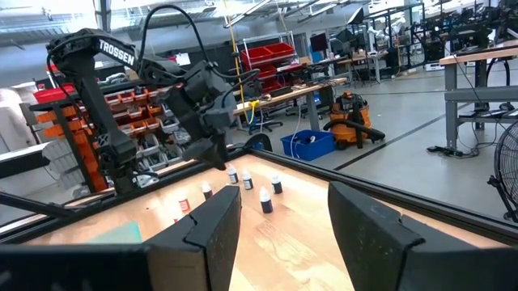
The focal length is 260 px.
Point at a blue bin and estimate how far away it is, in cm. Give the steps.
Position in the image: (306, 152)
Opposite edges: (285, 152), (333, 136)
Size in pixels = √((333 − 285)² + (152 − 136)²) = 51 px
True size ≈ 56.3 cm
Depth = focal length × true size / size in pixels = 260 × 56.3 / 51 = 287.0 cm
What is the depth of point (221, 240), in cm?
6.9
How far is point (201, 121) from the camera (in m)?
0.560
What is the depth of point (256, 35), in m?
5.154
